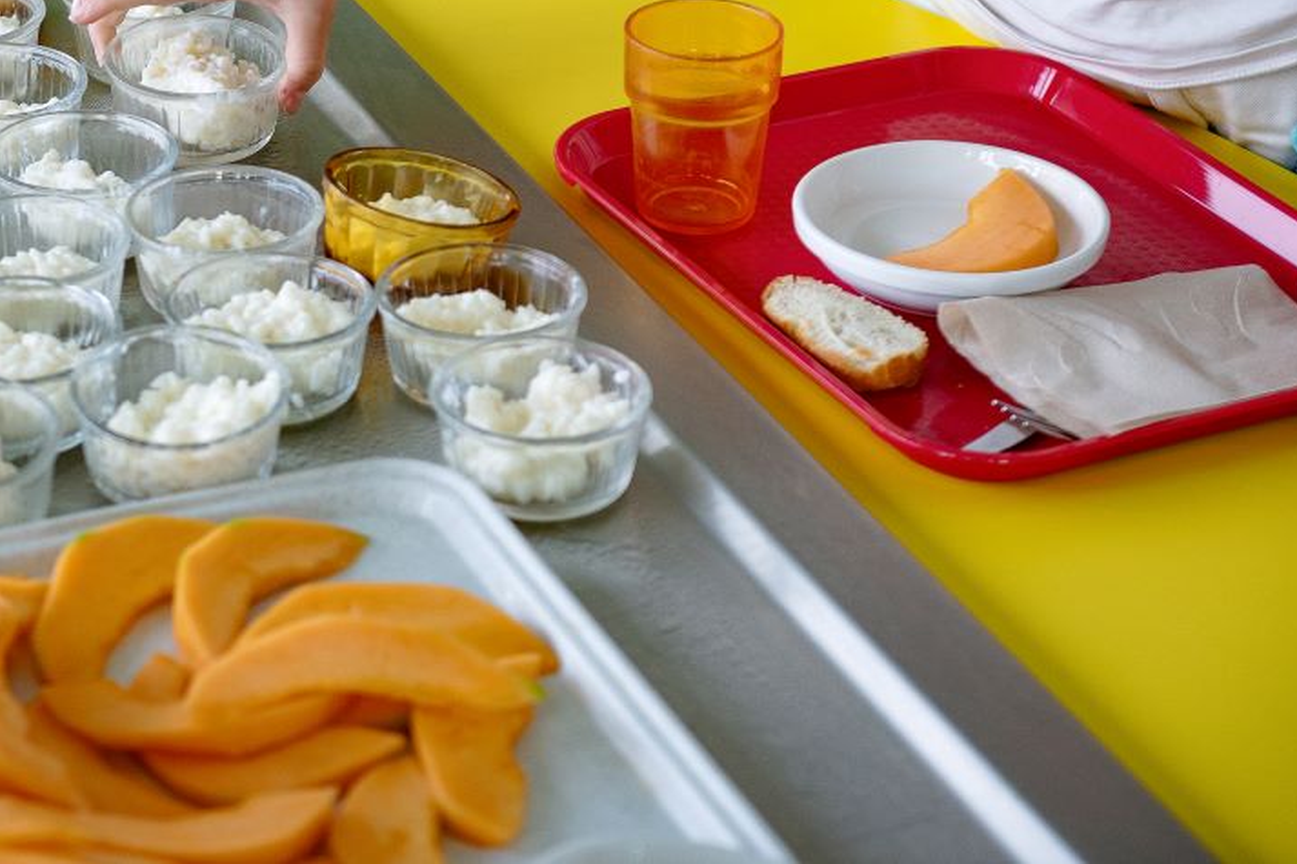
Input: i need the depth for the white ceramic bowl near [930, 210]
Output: Roughly 1.53 m.
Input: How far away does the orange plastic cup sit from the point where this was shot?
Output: It's roughly 1.50 m from the lens.
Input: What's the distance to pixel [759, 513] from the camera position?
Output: It's roughly 1.31 m from the lens.
